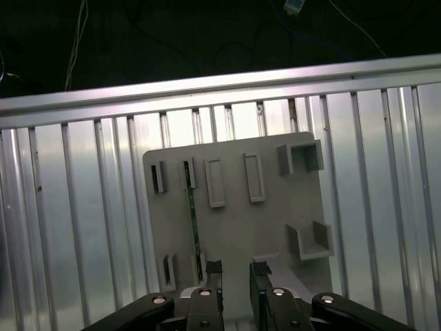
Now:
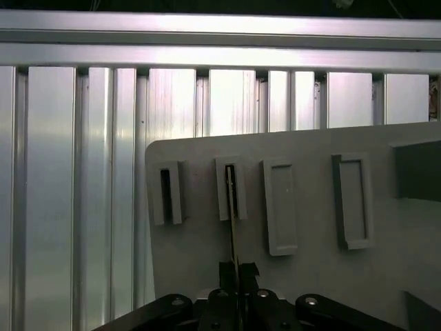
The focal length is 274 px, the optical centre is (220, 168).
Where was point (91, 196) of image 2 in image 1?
[111, 188]
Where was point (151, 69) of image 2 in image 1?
[134, 116]
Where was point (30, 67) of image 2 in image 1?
[69, 123]
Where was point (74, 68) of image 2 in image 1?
[92, 120]
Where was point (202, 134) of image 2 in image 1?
[167, 147]
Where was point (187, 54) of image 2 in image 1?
[153, 105]
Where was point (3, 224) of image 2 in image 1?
[65, 209]
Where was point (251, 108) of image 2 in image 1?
[191, 129]
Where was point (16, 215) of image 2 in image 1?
[71, 204]
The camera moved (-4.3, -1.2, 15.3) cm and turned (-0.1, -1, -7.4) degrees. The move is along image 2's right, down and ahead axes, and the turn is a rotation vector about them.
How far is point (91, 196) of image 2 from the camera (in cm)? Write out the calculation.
Same point in image 1: (111, 188)
Lens distortion: small
Corrected for the turn = (111, 188) rotated by (0.1, 1, 7.4) degrees = (115, 174)
Parallax in x = 115 - 91 = 24 px
Pixels from centre = 115 - 220 = -105 px
Depth = (focal length * move right - pixels from centre * move ahead) / parallax = (274 * (-4.3) - (-105) * 15.3) / 24 = (-1178.2 - (-1606.5)) / 24 = 428.3 / 24 = 17.8 cm
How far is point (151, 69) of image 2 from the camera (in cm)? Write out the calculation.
Same point in image 1: (134, 116)
Lens distortion: small
Corrected for the turn = (134, 116) rotated by (0.1, 1, 7.4) degrees = (147, 105)
Parallax in y = 105 - 69 = 36 px
Pixels from centre = 105 - 168 = -63 px
Depth = (focal length * move down - pixels from centre * move ahead) / parallax = (274 * (-1.2) - (-63) * 15.3) / 36 = (-328.8 - (-963.9)) / 36 = 635.1 / 36 = 17.6 cm
